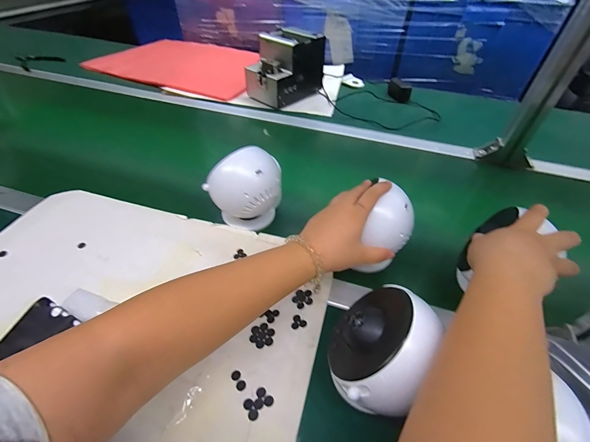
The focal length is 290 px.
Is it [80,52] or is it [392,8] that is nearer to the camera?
[392,8]

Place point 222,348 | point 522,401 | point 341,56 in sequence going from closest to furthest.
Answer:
point 522,401
point 222,348
point 341,56

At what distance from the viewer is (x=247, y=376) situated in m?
0.314

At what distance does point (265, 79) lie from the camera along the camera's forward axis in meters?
0.749

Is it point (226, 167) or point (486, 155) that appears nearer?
point (226, 167)

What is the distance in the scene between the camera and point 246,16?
1.038m

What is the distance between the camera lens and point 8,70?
0.909 meters

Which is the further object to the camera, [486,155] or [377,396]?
[486,155]

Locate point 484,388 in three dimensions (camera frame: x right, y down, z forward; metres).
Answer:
(0.116, 0.103, 0.179)

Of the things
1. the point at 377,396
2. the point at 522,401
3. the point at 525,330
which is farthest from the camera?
the point at 377,396

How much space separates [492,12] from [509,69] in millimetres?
182

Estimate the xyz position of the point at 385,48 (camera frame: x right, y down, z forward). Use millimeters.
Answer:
(302, -577, 980)

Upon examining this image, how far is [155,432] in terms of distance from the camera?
275mm

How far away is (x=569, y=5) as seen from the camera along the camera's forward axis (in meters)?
0.781

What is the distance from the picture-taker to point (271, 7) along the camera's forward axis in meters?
0.983

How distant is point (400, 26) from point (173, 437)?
1134mm

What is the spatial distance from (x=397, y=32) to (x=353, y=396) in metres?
1.057

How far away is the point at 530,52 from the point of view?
87.5 centimetres

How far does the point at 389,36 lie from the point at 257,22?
462 millimetres

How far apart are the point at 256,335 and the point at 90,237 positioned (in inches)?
11.69

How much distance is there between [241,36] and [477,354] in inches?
48.68

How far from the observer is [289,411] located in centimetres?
29.4

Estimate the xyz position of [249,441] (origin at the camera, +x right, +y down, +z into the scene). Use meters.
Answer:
(-0.043, 0.209, 0.277)
